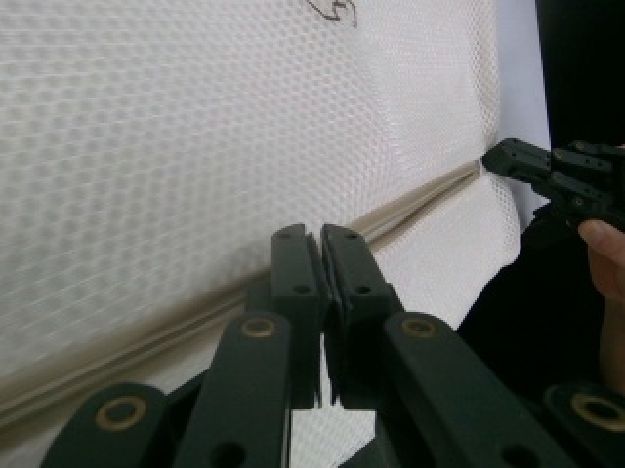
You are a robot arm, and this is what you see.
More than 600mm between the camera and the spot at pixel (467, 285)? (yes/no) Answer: no
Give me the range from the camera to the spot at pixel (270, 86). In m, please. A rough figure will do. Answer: 0.15
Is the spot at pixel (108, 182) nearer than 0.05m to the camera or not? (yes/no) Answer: no
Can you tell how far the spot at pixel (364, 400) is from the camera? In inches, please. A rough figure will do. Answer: 3
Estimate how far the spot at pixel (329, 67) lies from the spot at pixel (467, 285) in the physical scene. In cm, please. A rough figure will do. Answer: 17
